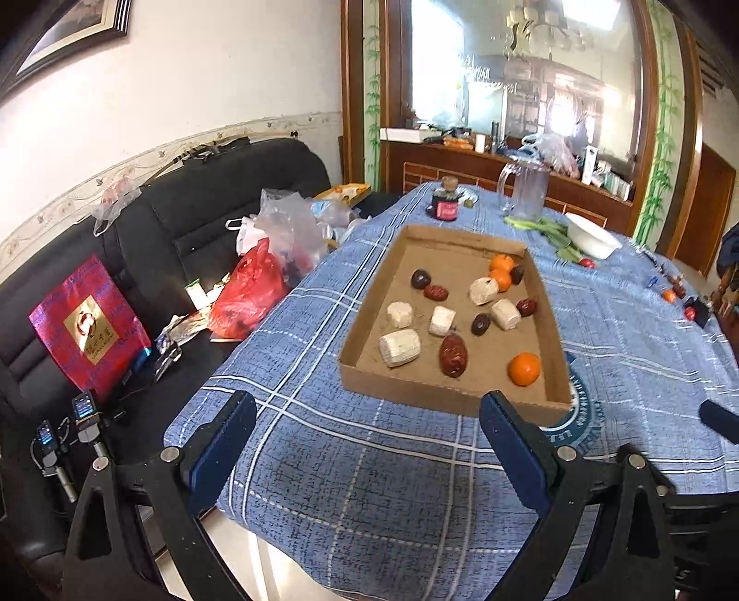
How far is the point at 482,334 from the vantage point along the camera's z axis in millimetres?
294

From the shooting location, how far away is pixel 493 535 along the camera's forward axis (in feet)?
0.439

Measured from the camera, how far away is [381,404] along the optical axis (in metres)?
0.233

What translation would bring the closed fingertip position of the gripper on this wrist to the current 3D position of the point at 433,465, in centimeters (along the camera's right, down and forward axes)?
(4.9, 8.0, 5.5)

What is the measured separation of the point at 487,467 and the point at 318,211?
1.052 meters

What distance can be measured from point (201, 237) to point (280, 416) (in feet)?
3.003

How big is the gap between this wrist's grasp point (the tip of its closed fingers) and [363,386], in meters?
0.105

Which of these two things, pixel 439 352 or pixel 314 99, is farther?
pixel 314 99

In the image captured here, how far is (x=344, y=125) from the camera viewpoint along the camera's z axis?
1317mm

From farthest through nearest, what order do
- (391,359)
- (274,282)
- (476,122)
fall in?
(476,122) → (274,282) → (391,359)

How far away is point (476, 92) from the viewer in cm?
104.6

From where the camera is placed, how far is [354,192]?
1.313 m

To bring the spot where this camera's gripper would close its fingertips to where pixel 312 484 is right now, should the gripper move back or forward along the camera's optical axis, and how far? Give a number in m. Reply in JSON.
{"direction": "forward", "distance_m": 0.036}

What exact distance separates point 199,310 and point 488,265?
0.869m

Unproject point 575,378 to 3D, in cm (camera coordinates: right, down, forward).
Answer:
(22.6, 7.3, 24.3)

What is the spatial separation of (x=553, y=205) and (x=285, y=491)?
123.5 centimetres

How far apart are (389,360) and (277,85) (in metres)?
1.551

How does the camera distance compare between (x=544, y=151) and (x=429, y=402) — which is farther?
(x=544, y=151)

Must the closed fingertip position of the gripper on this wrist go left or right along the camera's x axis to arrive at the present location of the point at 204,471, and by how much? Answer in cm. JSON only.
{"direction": "left", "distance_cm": 4.6}

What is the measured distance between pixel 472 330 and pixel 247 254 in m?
0.618

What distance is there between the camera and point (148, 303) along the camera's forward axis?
2.398ft

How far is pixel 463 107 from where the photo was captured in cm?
112.6

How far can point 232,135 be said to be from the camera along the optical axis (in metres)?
1.033

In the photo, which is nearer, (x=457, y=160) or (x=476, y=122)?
(x=457, y=160)

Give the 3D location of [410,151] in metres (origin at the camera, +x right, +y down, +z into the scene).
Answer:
(0.201, -0.756, 1.187)

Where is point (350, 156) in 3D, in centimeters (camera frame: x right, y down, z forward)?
(-10.3, -87.7, 143.4)

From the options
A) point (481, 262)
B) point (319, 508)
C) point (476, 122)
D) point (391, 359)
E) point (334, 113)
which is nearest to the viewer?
point (319, 508)
